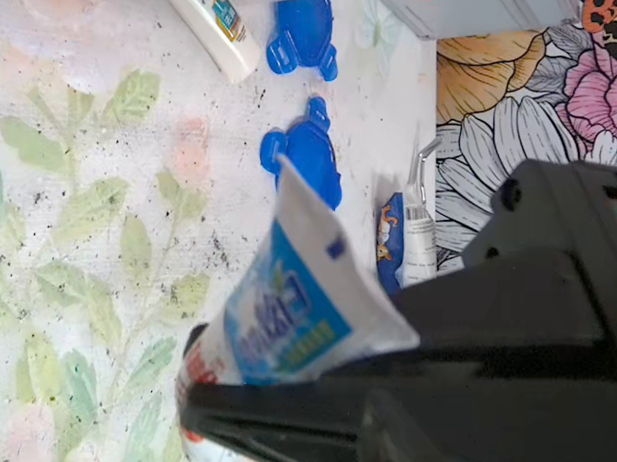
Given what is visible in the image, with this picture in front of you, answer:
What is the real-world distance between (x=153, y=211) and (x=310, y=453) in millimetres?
261

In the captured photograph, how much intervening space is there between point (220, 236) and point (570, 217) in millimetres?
305

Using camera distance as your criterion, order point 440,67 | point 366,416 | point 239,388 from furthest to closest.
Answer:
1. point 440,67
2. point 239,388
3. point 366,416

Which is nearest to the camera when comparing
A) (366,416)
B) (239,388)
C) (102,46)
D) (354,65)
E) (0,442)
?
(366,416)

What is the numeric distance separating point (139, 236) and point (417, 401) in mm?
267

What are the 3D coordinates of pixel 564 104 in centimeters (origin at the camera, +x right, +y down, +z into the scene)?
(30.2, -15.1, 75.9)

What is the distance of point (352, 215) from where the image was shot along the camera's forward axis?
23.58 inches

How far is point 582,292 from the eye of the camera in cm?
13.8

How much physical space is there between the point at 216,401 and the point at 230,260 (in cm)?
31.4

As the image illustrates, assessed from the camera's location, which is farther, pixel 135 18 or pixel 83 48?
pixel 135 18

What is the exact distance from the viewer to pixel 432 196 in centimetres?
77.7

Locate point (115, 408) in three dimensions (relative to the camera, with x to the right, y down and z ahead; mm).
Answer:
(-120, 101, 357)

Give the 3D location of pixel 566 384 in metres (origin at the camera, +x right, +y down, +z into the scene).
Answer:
(0.046, 0.025, 0.126)

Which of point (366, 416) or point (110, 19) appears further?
point (110, 19)

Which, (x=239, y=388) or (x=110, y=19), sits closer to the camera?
(x=239, y=388)

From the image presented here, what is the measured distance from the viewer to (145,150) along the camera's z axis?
13.97 inches

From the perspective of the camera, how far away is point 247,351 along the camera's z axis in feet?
0.421

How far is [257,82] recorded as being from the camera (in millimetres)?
453

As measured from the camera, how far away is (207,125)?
405 millimetres

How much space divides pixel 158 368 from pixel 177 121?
0.154 m

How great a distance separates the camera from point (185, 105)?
384 millimetres

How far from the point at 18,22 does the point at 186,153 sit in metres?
0.148

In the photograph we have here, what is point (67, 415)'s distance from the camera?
12.84 inches
